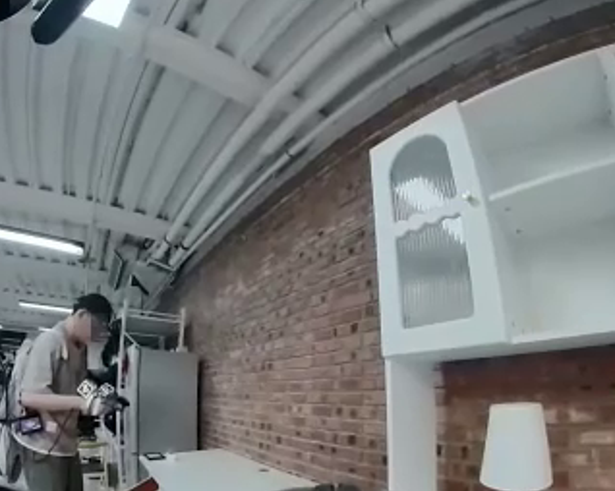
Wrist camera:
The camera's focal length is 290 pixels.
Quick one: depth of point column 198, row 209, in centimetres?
264.4 cm
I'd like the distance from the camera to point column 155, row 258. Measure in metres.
3.130 m
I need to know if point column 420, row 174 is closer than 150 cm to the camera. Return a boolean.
true
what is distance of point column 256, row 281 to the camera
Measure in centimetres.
199.3 cm
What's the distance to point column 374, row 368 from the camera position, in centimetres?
102.9 cm
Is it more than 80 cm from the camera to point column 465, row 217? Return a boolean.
false
